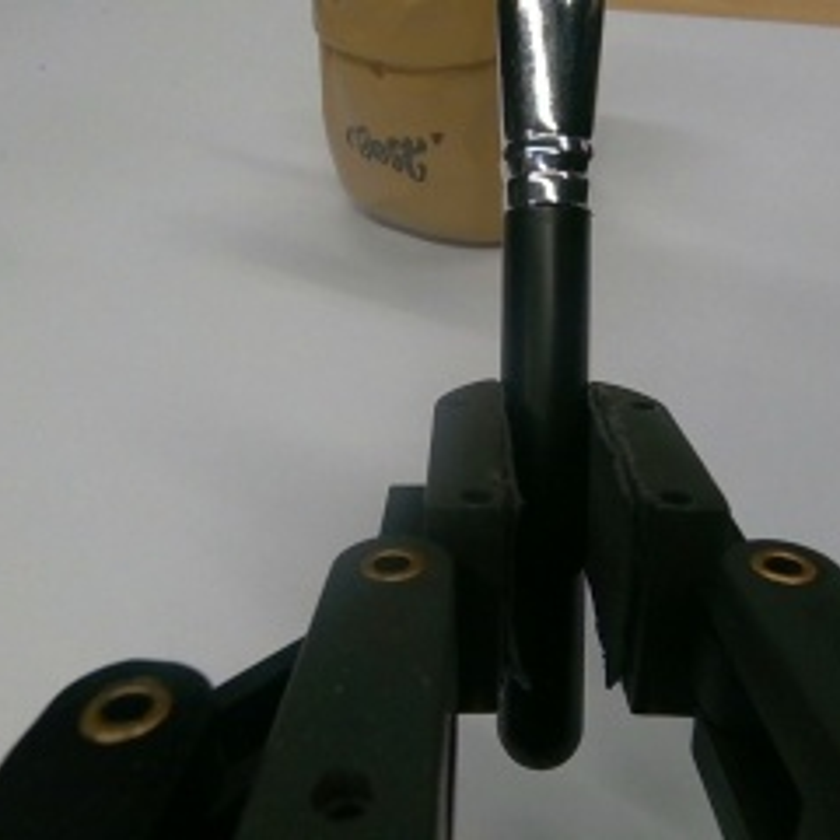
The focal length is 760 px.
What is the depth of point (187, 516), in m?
0.182
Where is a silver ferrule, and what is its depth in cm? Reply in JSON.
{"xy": [533, 106], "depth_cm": 8.7}
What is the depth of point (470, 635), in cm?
7.5
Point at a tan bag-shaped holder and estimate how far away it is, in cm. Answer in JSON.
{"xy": [411, 82], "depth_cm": 20.3}
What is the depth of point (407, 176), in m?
0.225
